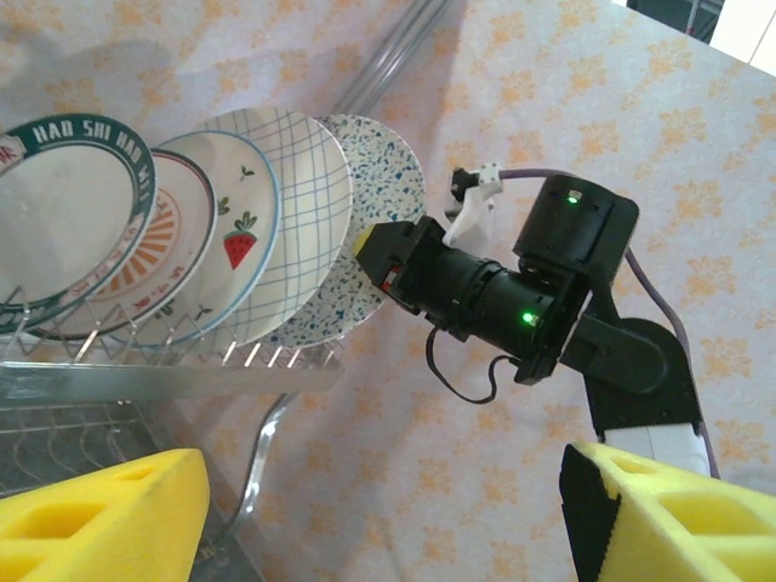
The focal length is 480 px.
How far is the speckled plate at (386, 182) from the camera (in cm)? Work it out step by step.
Actual size ≈ 22.2 cm
Edges: (330, 340), (382, 125)
Size in the image = √((382 − 330)² + (340 − 125)²) = 221 px
Distance = focal length × actual size ÷ size in the image = 480 × 22.2 ÷ 221 = 48.2 cm
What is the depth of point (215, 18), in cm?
54.4
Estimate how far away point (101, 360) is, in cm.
29.2
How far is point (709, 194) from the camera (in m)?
0.56
